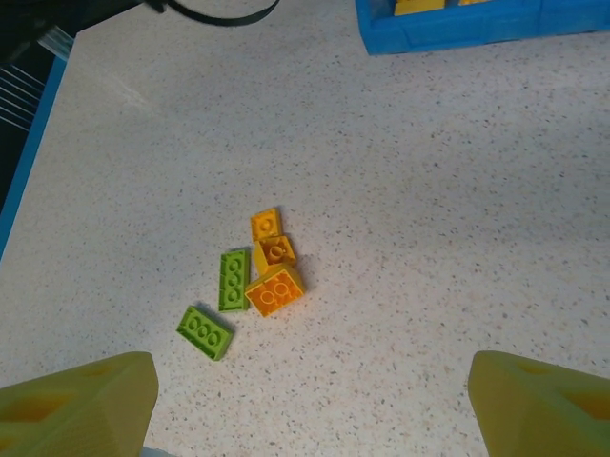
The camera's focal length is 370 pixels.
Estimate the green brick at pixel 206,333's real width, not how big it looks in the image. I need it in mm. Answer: 31 millimetres.
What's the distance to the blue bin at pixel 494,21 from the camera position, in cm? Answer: 31.4 centimetres.
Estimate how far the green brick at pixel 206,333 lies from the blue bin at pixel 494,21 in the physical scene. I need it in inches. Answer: 15.5 inches.
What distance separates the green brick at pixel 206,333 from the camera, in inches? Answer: 15.2 inches.
